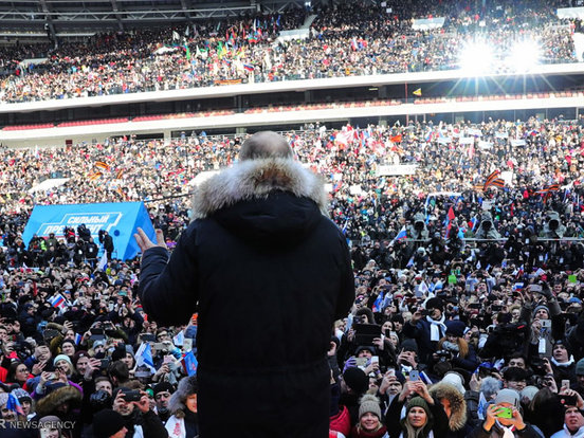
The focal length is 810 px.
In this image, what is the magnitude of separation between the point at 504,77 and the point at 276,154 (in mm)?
45855

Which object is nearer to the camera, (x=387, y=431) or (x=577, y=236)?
(x=387, y=431)

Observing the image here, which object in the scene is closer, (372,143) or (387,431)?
(387,431)

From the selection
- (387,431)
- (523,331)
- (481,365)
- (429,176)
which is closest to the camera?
(387,431)

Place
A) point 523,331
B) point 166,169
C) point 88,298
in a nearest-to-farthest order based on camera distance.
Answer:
point 523,331
point 88,298
point 166,169

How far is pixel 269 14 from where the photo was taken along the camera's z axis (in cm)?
5658

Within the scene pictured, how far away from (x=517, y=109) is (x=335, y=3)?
16.7 metres

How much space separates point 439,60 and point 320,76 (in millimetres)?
7207

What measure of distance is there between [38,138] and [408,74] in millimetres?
27293

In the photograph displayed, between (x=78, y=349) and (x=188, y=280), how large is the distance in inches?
293

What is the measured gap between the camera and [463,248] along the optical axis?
2142 centimetres

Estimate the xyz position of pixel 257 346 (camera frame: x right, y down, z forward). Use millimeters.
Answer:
(-113, 419, 2657)

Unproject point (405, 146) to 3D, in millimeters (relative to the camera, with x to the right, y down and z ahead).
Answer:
(5614, -3578, 40022)

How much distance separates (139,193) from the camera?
4043 centimetres

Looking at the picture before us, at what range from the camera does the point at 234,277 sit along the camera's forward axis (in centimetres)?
267

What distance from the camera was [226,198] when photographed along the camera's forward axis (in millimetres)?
2688

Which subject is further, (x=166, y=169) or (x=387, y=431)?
(x=166, y=169)

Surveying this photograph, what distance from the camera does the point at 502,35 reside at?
46.3 meters

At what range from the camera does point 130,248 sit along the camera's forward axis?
84.2ft

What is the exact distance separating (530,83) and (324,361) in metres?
46.7

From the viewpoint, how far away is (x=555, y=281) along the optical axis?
15.8 m

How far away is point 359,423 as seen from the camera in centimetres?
521

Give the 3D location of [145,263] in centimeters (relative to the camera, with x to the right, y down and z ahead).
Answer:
(-53, 16, 292)
